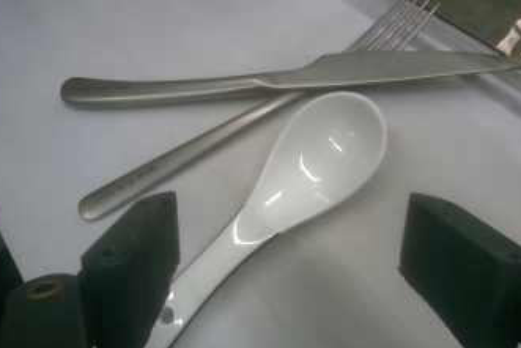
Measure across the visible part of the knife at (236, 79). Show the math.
Physical size ≈ 22.6 cm
Edges: (62, 95), (507, 56)
Apparent size = sqrt((507 - 62)^2 + (95 - 56)^2) = 447 px
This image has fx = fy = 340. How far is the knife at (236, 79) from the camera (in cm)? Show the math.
Distance = focal length * physical size / apparent size = 340 * 22.6 / 447 = 17.2 cm
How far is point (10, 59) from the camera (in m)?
0.198
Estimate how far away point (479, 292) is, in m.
0.071
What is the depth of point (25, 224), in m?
0.154
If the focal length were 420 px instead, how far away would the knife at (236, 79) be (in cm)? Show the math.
Distance = focal length * physical size / apparent size = 420 * 22.6 / 447 = 21.2 cm
